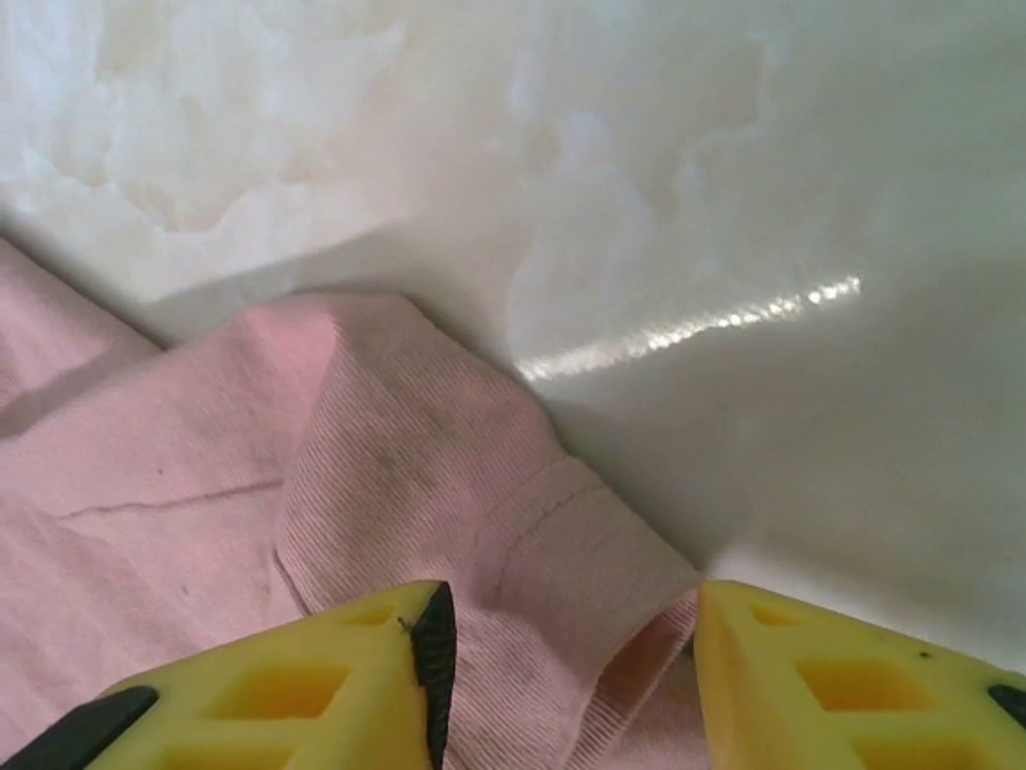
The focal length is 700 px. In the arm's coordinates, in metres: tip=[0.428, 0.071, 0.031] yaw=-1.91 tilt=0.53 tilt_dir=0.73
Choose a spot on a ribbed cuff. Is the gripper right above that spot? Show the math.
Ribbed cuff: at (587, 541)
Going straight down, the gripper lands at: (592, 594)
Gap right in the image ~ -0.002 m
Gap up in the image ~ 0.006 m
Image right, in the arm's axes = (cos(yaw), sin(yaw)) = (cos(-1.91), sin(-1.91)) = (-0.333, -0.943)
Image up, in the arm's axes = (-sin(yaw), cos(yaw)) = (0.943, -0.333)
Move = gap right * image right + gap up * image up = -0.002 * (-0.333, -0.943) + 0.006 * (0.943, -0.333) = (0.006, 0.000) m
Goal = tip + move = (0.428, 0.071) + (0.006, 0.000) = (0.434, 0.071) m
Distance to move = sqrt(0.006**2 + 0.000**2) = 0.006 m
Lined up (within 0.02 m)? 0.006 < 0.02, so yes
